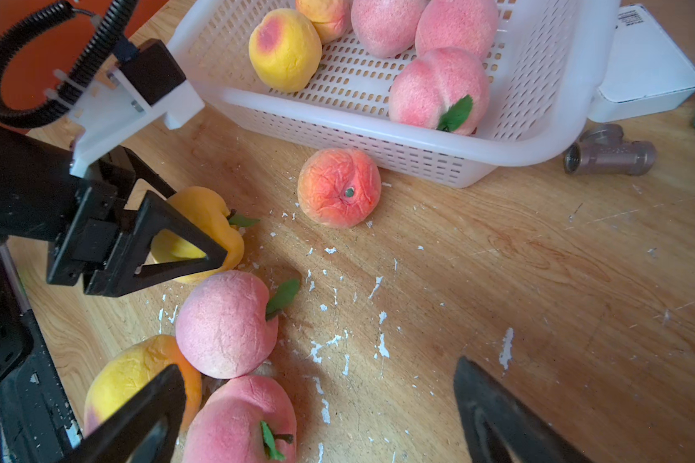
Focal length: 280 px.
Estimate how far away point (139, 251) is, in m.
0.179
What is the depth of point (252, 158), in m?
0.339
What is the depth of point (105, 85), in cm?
17.0
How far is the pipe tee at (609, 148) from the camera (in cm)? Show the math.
True size ≈ 3.8 cm
Edge pixels: (609, 173), (610, 123)
Size in pixels = √((610 − 609)² + (173 − 123)²) = 50 px
Distance = focal length × true size ÷ size in pixels = 280 × 3.8 ÷ 50 = 21.3 cm
